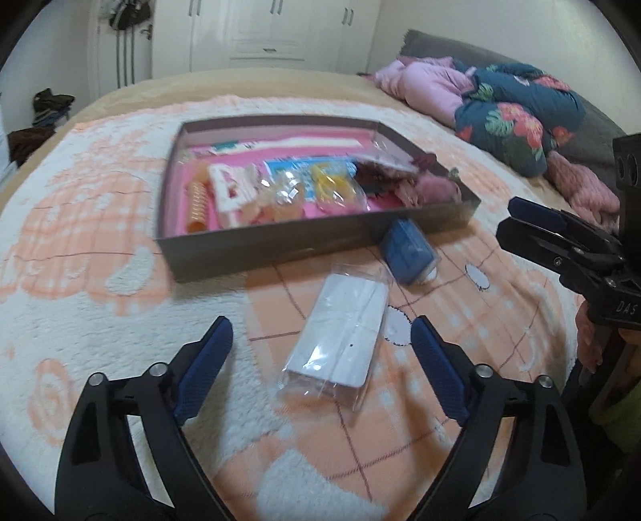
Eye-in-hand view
Estimate how far from the lens the box near (281, 241) is.
15.3 cm

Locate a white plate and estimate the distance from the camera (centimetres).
I don't see a white plate.

